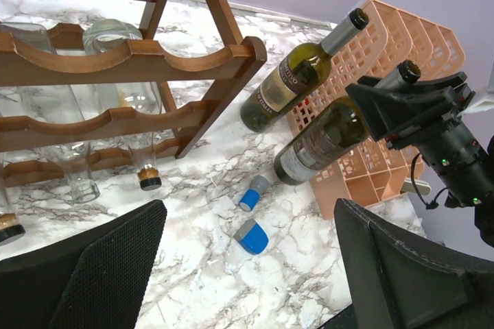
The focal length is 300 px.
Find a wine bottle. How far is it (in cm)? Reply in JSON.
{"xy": [300, 73], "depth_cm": 46.9}
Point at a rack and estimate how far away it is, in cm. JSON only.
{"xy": [136, 63], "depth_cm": 23.7}
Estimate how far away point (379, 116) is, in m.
0.364
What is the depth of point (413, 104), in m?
0.327
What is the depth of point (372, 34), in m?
0.492
